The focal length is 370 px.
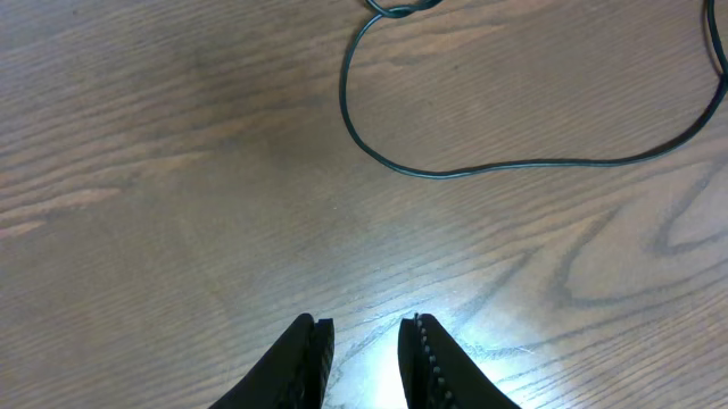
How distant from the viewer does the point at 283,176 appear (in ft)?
0.967

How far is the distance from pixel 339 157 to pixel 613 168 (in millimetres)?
231

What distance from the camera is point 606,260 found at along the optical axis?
30.2cm

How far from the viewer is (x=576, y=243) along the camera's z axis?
0.302 meters

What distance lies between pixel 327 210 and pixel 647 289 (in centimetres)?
27.2

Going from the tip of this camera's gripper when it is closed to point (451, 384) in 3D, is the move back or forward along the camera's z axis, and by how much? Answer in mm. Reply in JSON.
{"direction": "back", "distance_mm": 34}

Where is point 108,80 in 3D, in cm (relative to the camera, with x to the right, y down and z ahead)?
(-20.7, -10.0, 29.4)

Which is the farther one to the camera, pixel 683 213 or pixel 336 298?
pixel 683 213

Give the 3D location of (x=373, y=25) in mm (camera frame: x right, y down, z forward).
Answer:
(6, -151, 309)

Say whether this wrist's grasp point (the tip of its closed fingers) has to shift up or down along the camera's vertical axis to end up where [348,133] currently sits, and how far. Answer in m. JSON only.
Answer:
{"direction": "up", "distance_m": 0.092}

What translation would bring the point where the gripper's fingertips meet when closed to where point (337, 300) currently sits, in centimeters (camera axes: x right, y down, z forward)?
(-2.2, 4.1, 19.4)

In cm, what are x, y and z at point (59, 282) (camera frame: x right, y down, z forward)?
(-23.4, 5.9, 27.8)

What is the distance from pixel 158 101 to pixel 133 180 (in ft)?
0.216

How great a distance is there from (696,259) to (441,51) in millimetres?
276

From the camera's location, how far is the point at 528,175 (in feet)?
1.002

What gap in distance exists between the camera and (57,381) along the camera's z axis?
0.893 ft

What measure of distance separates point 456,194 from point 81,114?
1.006 feet

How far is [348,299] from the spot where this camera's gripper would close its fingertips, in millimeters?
199

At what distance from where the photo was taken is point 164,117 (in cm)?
29.4

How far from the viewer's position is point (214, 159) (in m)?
0.293

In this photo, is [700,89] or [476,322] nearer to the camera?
[476,322]

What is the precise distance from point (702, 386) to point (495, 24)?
13.52 inches

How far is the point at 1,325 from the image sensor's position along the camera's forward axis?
27.4 cm

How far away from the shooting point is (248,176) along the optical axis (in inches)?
11.55
